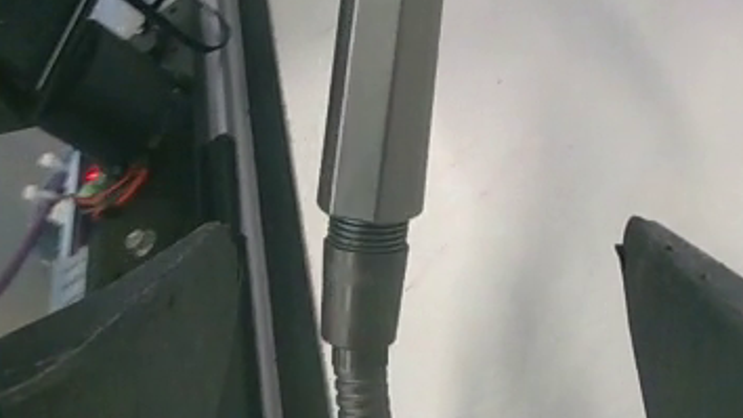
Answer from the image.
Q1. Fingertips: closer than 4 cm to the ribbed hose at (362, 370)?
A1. No.

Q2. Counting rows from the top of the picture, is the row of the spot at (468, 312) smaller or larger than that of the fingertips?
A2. Larger.

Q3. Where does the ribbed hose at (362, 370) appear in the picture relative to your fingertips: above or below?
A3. Below.

